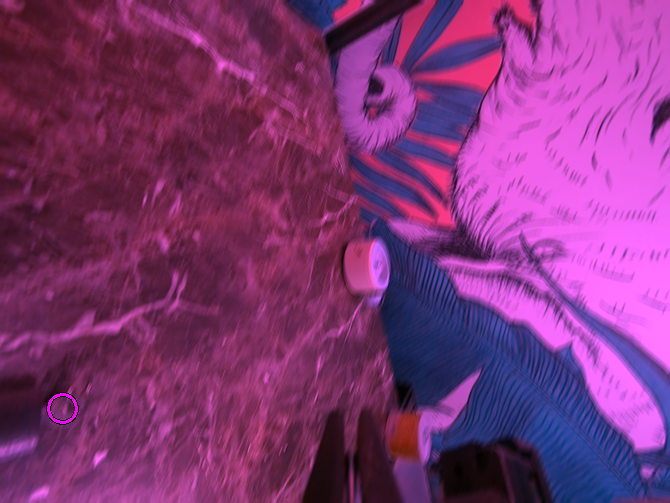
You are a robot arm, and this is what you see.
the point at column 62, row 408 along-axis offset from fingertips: 62 mm.
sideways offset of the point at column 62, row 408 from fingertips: 170 mm to the left.
